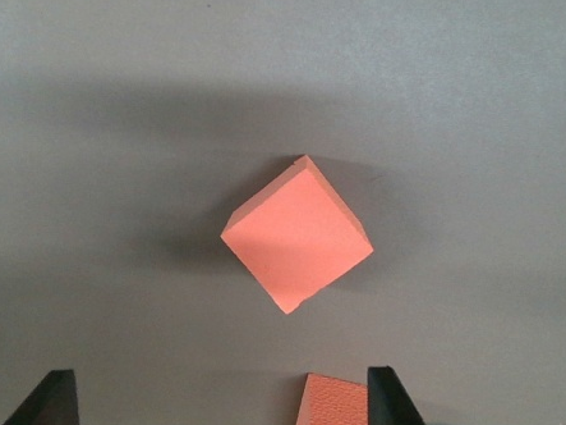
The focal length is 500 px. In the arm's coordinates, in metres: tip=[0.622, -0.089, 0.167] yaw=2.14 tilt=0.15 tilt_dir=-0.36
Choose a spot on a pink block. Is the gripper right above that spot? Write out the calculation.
Pink block: pixel (297, 237)
Spot straight below the gripper: (258, 261)
Gap right in the picture ≈ 0.021 m
Gap up in the picture ≈ 0.015 m
Picture right, in the arm's axes = (cos(yaw), sin(yaw)) = (cos(2.14), sin(2.14)) = (-0.539, 0.842)
Picture up, in the arm's axes = (-sin(yaw), cos(yaw)) = (-0.842, -0.539)
Move = gap right × picture right + gap up × picture up = 0.021 × (-0.539, 0.842) + 0.015 × (-0.842, -0.539) = (-0.024, 0.010) m
New position = tip + move = (0.622, -0.089) + (-0.024, 0.010) = (0.598, -0.079) m
Distance to move = √((-0.024)² + 0.010²) = 0.026 m
Lined up (within 0.02 m)? 0.026 ≥ 0.02, so no
